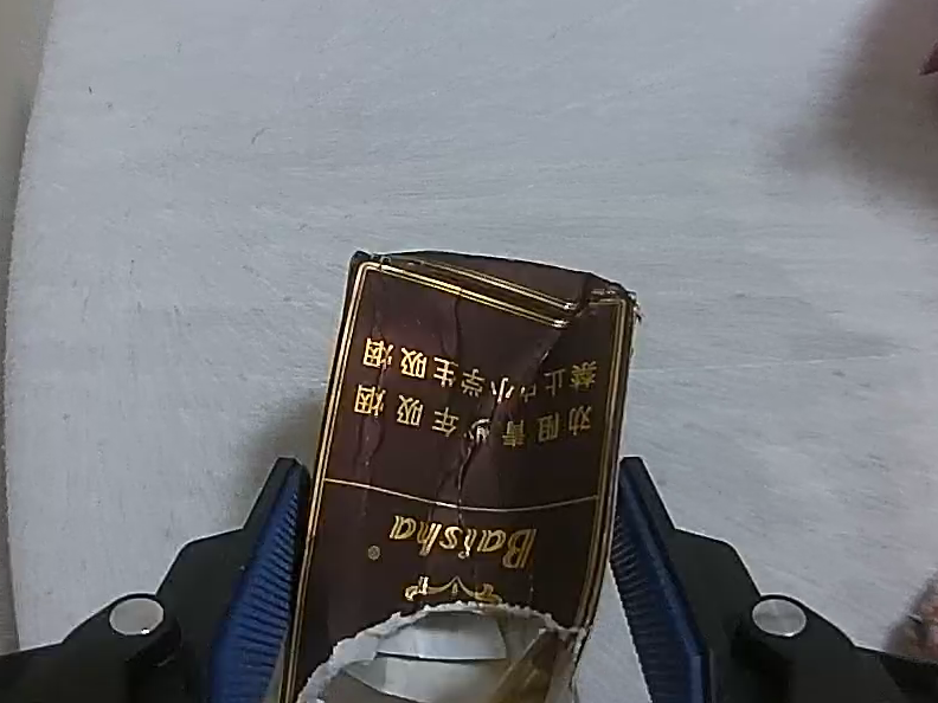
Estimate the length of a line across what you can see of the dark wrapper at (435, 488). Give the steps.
Real size ≈ 4.3 cm
Opposite edges: (316, 470), (611, 517)
Size in the image = √((611 - 316)² + (517 - 470)²) = 299 px
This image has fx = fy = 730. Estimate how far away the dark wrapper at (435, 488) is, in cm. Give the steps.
Depth = focal length · real size / size in the image = 730 · 4.3 / 299 = 10.5 cm
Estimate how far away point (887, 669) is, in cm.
6.7
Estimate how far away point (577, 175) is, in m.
0.178
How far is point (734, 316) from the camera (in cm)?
16.5
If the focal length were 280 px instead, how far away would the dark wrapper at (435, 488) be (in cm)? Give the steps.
Depth = focal length · real size / size in the image = 280 · 4.3 / 299 = 4.0 cm
